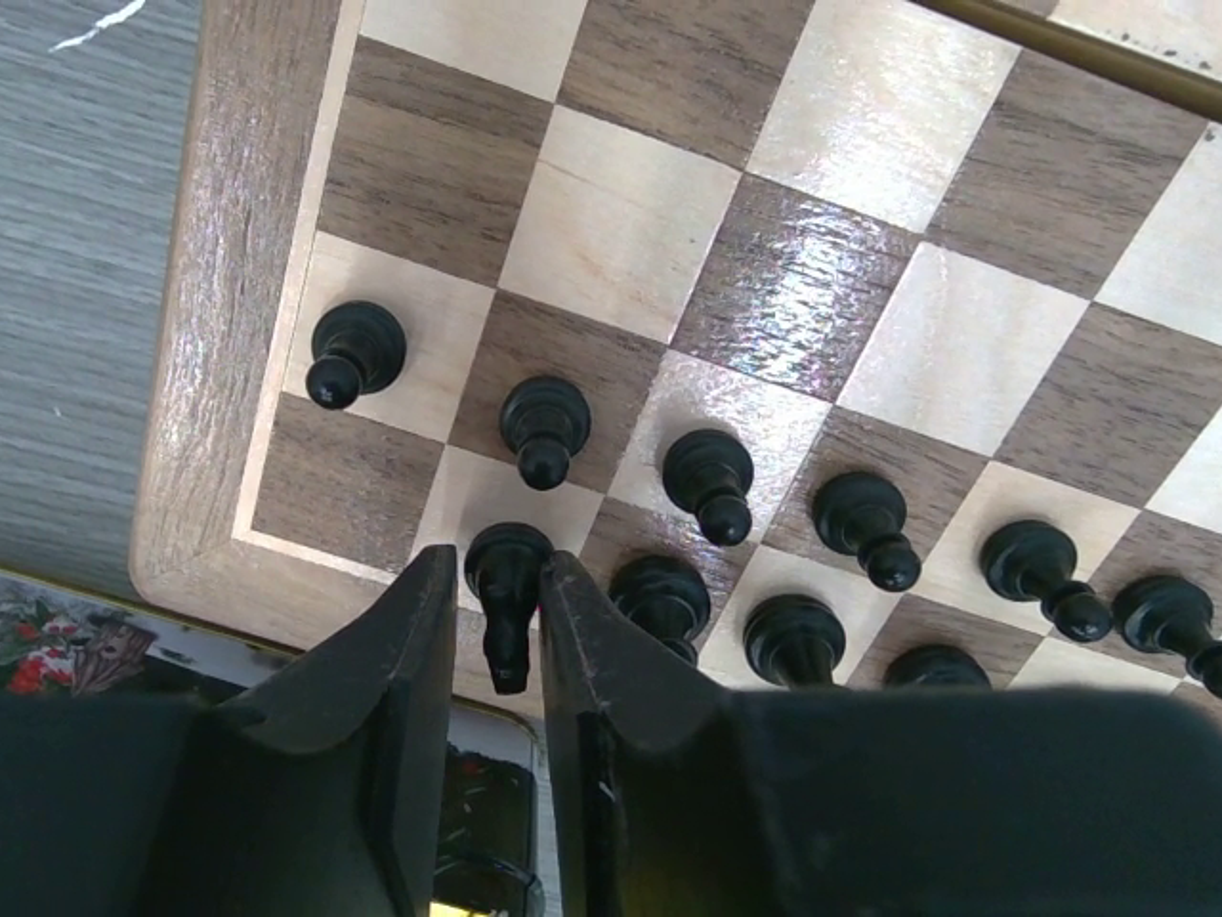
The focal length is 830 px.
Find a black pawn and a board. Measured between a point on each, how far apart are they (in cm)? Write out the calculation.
Black pawn: pixel (1028, 553), depth: about 14.5 cm
Board: pixel (860, 243), depth: about 13.0 cm
Difference in the image plane: about 6.2 cm
Depth difference = 14.5 - 13.0 = 1.5 cm
Straight-line distance = sqrt(difference in the image plane^2 + depth difference^2) = sqrt(6.2^2 + 1.5^2) = 6.4 cm
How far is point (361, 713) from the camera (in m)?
0.075
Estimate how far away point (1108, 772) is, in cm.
3.2
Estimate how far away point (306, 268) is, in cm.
13.6
